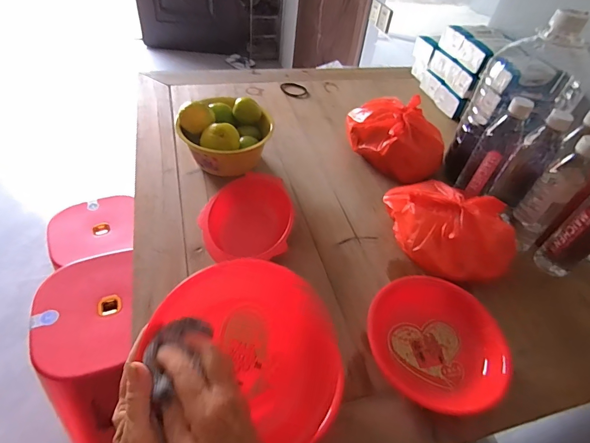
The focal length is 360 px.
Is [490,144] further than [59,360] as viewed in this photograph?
No

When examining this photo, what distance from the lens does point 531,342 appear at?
561 mm

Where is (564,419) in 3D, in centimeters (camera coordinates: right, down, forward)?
(82.4, 60.5, 110.5)

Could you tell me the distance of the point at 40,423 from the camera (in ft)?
3.63

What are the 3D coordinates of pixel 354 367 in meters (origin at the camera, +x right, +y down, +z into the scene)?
(0.081, 0.199, 0.491)

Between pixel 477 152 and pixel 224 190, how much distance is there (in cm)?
46.3

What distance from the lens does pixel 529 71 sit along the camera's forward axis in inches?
33.32

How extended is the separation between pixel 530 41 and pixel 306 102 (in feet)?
1.64

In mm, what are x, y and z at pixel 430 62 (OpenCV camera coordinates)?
(377, -443, 1006)

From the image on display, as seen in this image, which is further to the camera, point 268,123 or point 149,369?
point 268,123

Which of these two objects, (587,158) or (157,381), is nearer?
(157,381)

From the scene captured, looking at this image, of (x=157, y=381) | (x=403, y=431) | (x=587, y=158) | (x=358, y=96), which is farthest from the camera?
(x=358, y=96)

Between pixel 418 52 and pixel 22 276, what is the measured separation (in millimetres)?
1611

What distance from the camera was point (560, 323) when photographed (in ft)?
1.88

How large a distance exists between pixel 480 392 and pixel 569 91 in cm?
54.5

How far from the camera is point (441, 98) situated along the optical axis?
98.2 cm

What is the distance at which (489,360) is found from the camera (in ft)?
1.62

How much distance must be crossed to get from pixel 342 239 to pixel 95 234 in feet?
2.62

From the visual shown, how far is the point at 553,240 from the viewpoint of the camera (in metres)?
0.60

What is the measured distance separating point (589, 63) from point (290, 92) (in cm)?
87.3

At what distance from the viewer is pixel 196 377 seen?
0.29 meters

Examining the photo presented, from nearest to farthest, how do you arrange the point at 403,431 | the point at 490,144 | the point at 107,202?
the point at 403,431 < the point at 490,144 < the point at 107,202

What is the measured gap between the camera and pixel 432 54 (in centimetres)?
99.6
